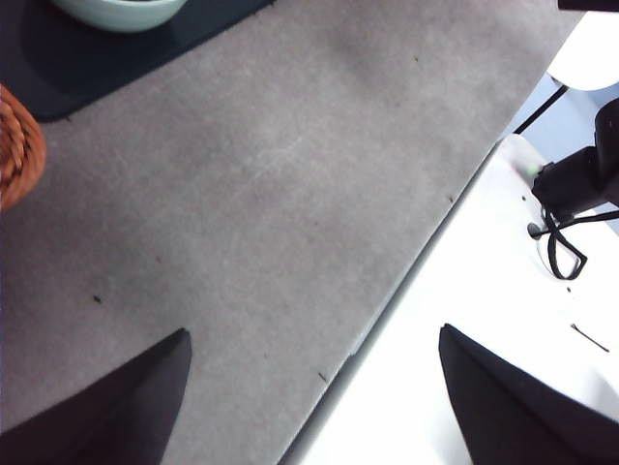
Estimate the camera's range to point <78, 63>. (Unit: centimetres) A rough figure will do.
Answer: The depth is 31 centimetres.
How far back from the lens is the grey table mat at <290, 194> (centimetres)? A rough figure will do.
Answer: 35 centimetres.
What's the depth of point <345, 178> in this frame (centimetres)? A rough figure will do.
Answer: Maybe 38 centimetres.
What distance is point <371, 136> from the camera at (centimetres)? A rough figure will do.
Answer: The camera is 41 centimetres from point <371, 136>.
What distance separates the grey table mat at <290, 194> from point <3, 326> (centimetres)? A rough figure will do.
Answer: It's about 21 centimetres.
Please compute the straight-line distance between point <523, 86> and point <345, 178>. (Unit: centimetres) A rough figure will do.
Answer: Approximately 32 centimetres.
